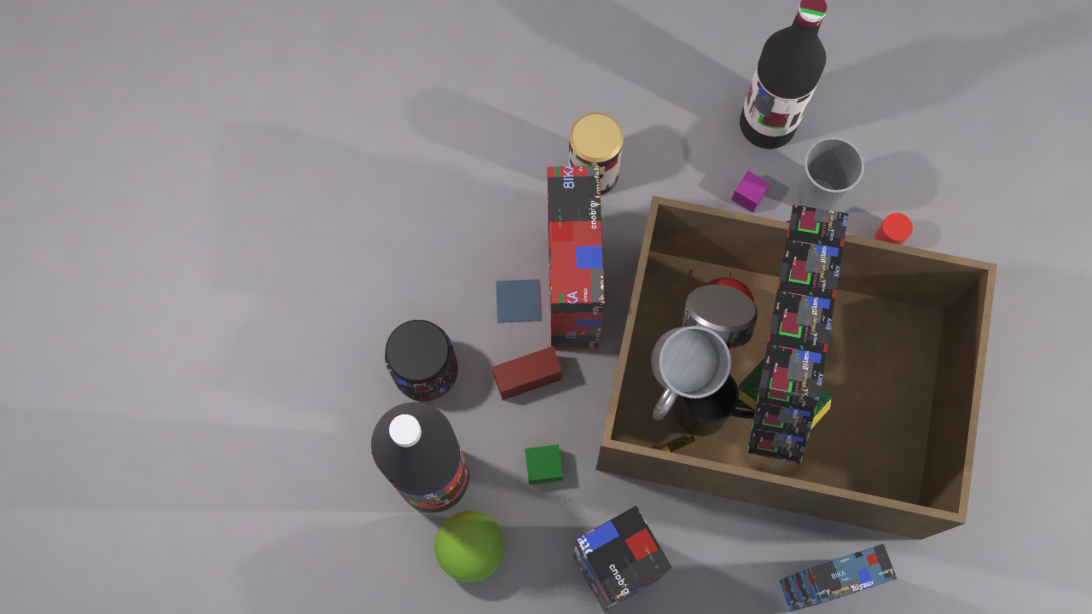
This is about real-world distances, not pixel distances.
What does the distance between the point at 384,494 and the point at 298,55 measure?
2.000ft

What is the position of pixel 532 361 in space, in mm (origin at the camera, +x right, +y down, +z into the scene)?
(-16, 66, 1523)

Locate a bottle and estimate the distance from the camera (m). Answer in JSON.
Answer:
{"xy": [785, 79], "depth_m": 1.470}

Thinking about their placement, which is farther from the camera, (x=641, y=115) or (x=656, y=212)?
(x=641, y=115)

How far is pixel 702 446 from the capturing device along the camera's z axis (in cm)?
153.8

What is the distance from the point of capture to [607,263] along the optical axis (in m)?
1.608

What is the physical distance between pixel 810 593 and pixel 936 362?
0.382m

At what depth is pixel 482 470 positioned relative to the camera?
153.4 centimetres

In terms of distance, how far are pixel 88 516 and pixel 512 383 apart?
54.0 centimetres

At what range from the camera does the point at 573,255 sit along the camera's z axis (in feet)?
4.573

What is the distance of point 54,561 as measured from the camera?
1506 millimetres

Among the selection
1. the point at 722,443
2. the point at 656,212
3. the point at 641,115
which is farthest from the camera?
the point at 641,115

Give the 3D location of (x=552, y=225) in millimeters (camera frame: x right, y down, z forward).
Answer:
(7, -91, 1404)

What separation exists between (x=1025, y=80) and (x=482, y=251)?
30.05 inches

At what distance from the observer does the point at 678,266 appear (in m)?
1.604

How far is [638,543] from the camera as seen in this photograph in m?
1.310

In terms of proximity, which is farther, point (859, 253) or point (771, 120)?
point (771, 120)

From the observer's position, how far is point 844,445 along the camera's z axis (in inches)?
60.54

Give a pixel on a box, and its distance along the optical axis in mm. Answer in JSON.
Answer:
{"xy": [620, 558], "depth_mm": 1306}
